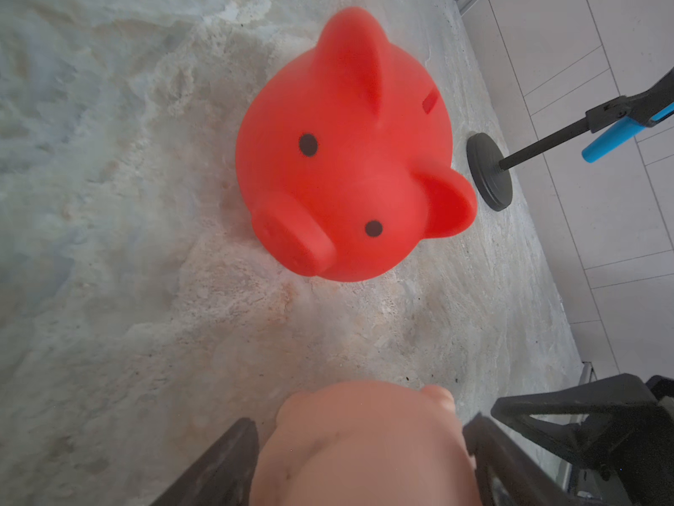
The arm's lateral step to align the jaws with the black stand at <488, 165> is 18.3 centimeters to the right.
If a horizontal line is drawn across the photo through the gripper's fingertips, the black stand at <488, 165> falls above it.
